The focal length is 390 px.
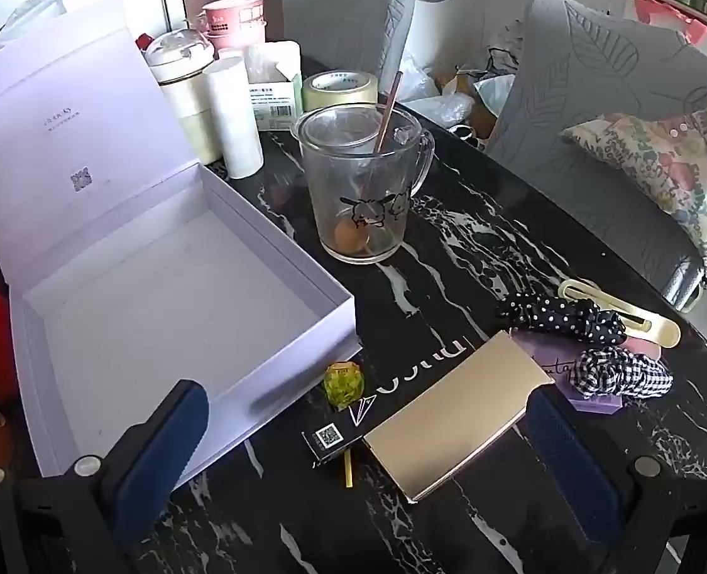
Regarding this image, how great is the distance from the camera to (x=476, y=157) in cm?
42.5

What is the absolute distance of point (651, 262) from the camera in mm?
397

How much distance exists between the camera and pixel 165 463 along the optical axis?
0.078 m

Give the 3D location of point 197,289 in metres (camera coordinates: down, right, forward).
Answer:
(0.003, -0.130, 0.303)

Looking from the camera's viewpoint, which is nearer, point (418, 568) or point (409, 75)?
point (418, 568)

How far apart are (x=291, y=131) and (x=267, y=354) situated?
0.329 metres

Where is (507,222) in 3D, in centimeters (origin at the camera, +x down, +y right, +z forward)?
(-6.2, 14.9, 34.9)

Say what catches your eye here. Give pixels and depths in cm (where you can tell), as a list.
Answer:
- glass mug (362,185)
- black card (345,428): 19.5 cm
- green lollipop (345,381): 22.7 cm
- gold rectangular case (452,415): 19.0 cm
- black marble table (427,237): 33.8 cm

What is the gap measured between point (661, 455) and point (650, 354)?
0.081 meters

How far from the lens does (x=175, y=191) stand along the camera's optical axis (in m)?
0.330

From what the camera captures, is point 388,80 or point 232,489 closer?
point 232,489

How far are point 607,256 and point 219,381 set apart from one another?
35.9cm

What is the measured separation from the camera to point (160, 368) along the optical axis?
25.7 centimetres

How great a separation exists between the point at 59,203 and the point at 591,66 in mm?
674

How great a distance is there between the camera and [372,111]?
0.925 feet

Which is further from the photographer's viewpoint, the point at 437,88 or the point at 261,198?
the point at 437,88

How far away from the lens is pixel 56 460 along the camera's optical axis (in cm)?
17.2

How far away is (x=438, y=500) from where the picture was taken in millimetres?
199
